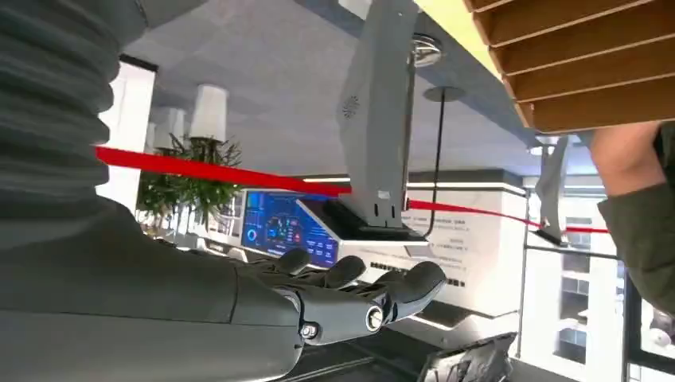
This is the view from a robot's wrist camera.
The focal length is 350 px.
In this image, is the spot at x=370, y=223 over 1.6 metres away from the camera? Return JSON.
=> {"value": false}
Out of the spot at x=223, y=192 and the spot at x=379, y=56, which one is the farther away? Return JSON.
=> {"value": "spot at x=223, y=192"}
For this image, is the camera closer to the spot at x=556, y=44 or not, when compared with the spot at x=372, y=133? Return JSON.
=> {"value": true}
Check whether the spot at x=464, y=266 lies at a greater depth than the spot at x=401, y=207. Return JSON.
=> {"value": true}
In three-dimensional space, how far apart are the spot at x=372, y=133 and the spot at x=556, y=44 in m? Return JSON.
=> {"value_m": 1.11}
